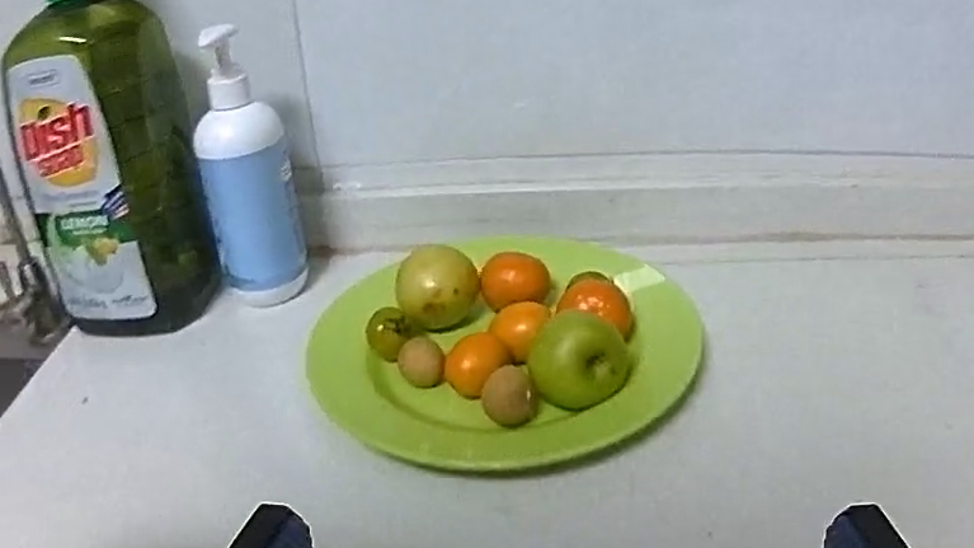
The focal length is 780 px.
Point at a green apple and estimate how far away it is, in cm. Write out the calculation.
Position in the image: (580, 359)
Edge pixels: (535, 340), (623, 384)
Size in the image = √((623 - 535)² + (384 - 340)²) = 98 px
True size ≈ 4.9 cm
Distance from the camera = focal length · true size / size in the image = 780 · 4.9 / 98 = 39.0 cm
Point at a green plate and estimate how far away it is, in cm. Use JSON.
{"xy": [426, 427], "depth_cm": 38.0}
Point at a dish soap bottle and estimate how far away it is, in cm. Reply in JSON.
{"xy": [94, 88], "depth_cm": 38.7}
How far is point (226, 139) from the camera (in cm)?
44.2
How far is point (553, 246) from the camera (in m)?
0.523
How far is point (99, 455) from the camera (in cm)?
37.4
